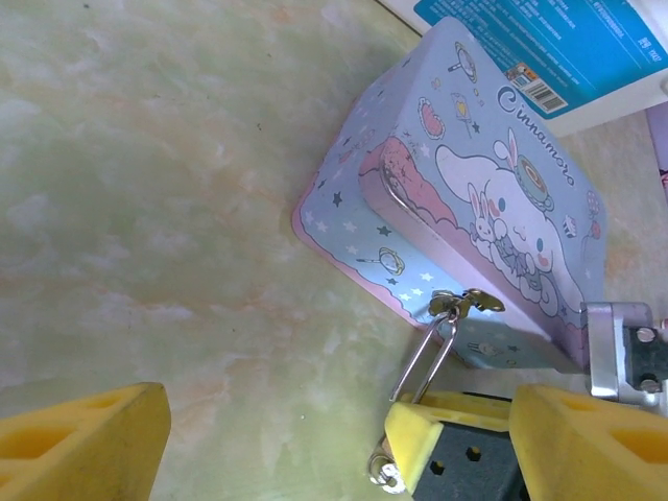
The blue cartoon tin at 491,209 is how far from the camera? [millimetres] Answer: Approx. 197 millimetres
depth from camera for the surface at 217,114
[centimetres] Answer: Approx. 20.6 centimetres
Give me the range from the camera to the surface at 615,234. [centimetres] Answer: Approx. 47.6 centimetres
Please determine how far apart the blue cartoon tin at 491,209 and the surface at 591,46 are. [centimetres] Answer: Approx. 20.9 centimetres
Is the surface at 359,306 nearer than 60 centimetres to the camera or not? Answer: Yep
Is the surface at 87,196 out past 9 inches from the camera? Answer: Nope
